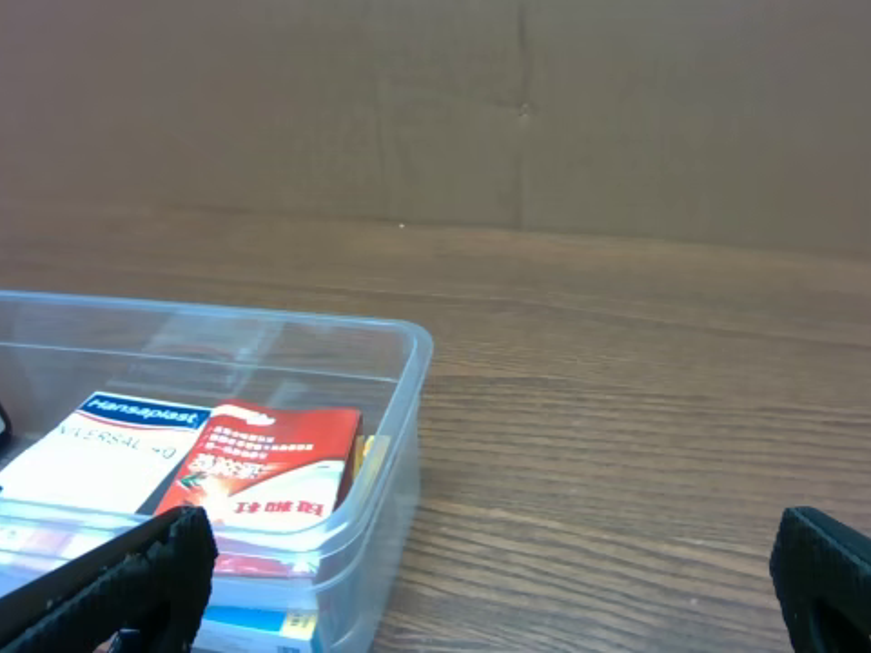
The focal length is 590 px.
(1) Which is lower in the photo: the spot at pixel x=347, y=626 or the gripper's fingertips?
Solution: The spot at pixel x=347, y=626.
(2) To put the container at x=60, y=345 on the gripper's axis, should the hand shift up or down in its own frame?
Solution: Down.
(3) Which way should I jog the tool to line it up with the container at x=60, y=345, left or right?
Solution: Left.
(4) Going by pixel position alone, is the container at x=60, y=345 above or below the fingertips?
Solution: Above.
